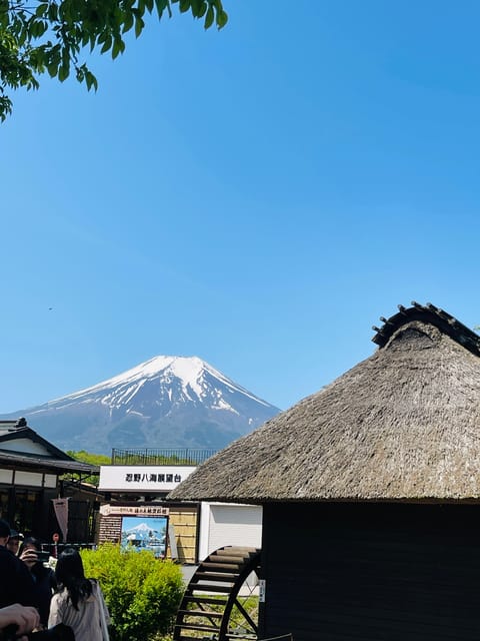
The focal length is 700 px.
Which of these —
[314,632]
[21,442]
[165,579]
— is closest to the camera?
[314,632]

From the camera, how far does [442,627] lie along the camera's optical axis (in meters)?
9.43

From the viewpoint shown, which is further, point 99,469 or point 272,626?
point 99,469

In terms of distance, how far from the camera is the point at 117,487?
30.0 m

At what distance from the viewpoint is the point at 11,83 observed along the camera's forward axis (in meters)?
7.45

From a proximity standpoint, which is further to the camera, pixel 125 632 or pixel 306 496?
pixel 125 632

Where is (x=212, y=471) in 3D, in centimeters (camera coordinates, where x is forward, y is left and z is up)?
(1123, 44, -240)

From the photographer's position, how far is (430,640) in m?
9.45

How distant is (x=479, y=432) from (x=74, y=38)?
7.01 m

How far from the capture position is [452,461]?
8.92m

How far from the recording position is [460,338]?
40.3 ft

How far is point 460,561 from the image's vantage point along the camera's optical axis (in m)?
9.52

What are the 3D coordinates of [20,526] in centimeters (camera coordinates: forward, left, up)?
(2373, 741, -693)

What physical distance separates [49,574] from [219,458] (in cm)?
532

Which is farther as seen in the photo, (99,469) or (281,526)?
(99,469)

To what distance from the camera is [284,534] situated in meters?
10.9

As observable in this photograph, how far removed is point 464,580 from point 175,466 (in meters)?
20.8

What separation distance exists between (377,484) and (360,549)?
1.77 meters

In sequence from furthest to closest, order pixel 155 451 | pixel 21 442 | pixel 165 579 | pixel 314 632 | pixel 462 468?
pixel 155 451, pixel 21 442, pixel 165 579, pixel 314 632, pixel 462 468

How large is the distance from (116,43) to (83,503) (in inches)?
958

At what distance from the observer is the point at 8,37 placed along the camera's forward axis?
7371 millimetres

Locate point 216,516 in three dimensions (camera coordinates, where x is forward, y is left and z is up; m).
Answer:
(27.41, 0.92, -7.62)

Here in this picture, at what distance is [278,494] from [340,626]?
88.0 inches
